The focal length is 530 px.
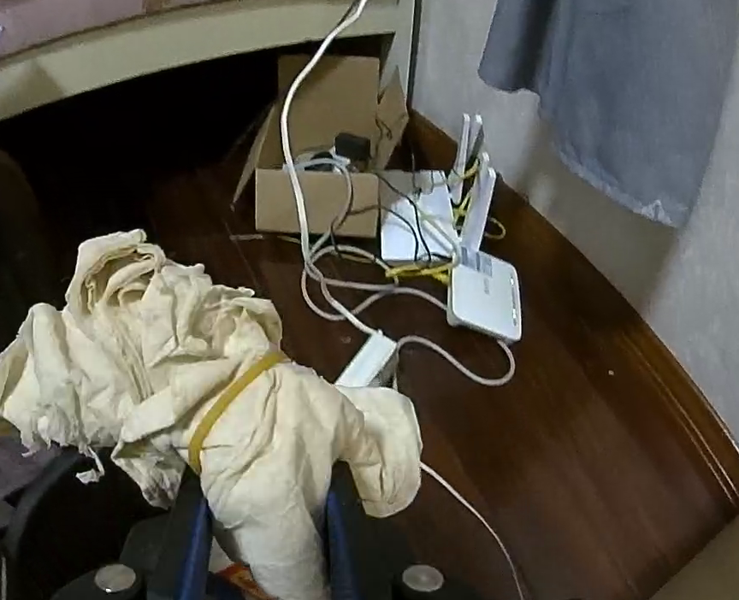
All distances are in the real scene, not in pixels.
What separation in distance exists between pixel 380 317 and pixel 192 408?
63.6cm

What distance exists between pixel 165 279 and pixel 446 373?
596mm

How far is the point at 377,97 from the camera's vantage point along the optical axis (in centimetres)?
96.3

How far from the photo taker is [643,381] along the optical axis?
2.241ft

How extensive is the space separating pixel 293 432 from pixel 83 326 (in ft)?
0.195

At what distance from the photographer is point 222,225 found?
86.0 centimetres

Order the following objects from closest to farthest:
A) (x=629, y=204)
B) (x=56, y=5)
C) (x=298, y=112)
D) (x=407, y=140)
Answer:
1. (x=629, y=204)
2. (x=56, y=5)
3. (x=298, y=112)
4. (x=407, y=140)

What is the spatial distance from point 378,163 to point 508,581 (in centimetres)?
62.3

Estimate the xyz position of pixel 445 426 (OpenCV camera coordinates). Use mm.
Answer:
(96, 152, 631)

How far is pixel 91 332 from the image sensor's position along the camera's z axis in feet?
0.377

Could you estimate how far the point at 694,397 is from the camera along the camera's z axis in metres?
0.617

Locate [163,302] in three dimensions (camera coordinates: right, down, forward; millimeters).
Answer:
(-47, 0, 115)

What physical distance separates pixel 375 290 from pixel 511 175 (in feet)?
1.062

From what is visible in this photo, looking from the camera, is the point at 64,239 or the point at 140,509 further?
the point at 64,239

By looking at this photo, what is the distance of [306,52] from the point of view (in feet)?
3.025

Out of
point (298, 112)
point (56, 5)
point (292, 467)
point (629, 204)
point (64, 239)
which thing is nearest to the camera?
point (292, 467)

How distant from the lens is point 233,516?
0.324 feet

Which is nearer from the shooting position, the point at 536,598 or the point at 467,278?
the point at 536,598

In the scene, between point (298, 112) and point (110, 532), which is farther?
point (298, 112)

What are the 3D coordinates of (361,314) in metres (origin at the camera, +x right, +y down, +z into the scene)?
(-0.011, 0.020, 0.743)

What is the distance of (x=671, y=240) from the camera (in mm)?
608

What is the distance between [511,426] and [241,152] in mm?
740

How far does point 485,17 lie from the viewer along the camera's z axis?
30.20 inches
